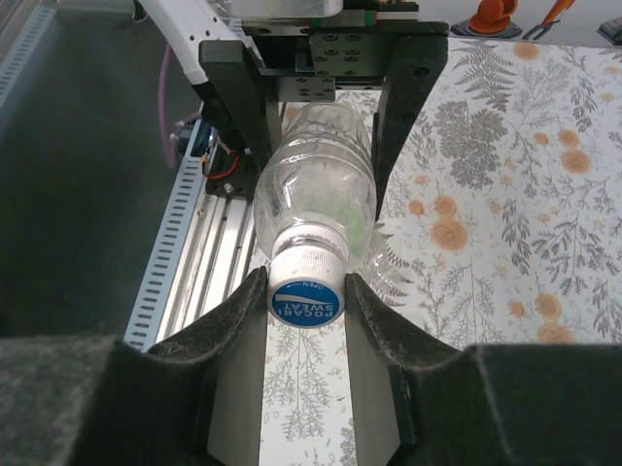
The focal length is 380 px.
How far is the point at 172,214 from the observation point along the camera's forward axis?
0.53m

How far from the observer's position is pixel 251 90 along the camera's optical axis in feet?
0.62

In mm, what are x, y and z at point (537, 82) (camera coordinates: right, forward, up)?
(355, 598, 236)

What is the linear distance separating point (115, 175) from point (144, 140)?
0.232 feet

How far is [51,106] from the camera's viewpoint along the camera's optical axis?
0.63 metres

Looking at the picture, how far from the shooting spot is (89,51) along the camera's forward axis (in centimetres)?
67.4

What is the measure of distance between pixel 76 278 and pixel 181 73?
37.0 cm

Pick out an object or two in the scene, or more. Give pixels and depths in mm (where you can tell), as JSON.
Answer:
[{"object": "cap", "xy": [306, 291], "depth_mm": 119}, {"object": "clear bottle", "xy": [316, 194]}]

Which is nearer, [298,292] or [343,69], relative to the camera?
[298,292]

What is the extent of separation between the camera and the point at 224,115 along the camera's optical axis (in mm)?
467

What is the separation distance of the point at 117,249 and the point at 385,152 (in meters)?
0.44

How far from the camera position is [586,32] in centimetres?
67.3

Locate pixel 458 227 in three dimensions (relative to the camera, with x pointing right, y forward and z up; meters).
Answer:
(0.193, 0.506, 0.005)

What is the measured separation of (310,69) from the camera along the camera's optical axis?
21.2 centimetres

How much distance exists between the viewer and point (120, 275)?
1.647 feet

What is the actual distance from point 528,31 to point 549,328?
54.6cm

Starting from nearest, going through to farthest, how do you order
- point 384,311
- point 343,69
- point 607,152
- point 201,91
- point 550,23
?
point 384,311, point 343,69, point 201,91, point 607,152, point 550,23

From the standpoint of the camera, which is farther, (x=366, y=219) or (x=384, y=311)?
(x=366, y=219)
